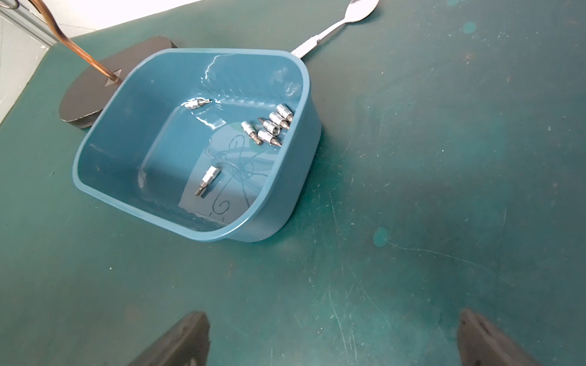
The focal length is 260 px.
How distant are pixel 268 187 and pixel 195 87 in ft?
0.716

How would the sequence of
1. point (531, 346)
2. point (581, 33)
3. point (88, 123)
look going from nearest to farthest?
point (531, 346), point (581, 33), point (88, 123)

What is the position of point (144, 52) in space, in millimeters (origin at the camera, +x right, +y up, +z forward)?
(-236, 197, 454)

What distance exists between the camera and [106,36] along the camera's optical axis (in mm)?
584

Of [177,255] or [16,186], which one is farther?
[16,186]

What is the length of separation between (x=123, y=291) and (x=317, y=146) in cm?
24.3

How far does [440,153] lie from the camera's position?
21.3 centimetres

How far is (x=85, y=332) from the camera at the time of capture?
0.289m

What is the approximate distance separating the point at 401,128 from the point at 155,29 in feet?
1.646

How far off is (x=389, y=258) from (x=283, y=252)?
0.305 ft

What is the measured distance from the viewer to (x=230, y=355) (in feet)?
0.724

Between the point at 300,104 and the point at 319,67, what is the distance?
0.127 m

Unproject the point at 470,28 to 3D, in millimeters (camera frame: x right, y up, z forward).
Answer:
(185, 150, 250)

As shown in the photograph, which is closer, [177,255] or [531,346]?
[531,346]

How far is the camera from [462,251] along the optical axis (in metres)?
0.180

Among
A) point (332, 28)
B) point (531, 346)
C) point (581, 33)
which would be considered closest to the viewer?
point (531, 346)

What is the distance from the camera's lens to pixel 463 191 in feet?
0.637

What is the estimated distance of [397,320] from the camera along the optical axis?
18.1 cm

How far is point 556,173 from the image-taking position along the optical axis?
0.565 ft

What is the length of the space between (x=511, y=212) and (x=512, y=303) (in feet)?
0.197

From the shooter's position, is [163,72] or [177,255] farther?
[163,72]

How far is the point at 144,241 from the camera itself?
0.309 m

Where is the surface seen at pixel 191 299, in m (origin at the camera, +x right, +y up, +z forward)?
(-0.092, -0.101, 0.256)
